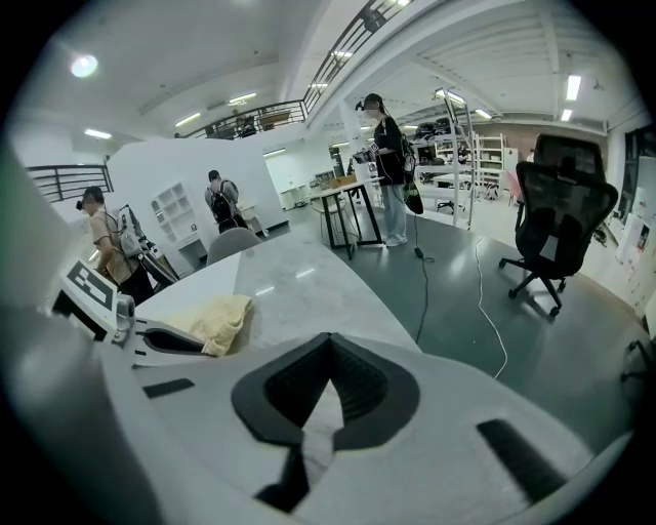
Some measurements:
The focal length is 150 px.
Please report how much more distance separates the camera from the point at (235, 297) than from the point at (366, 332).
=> 0.08 meters
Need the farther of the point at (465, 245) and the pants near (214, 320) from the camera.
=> the point at (465, 245)
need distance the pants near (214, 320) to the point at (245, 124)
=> 6.21 meters
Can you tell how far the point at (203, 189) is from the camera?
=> 2.76 meters
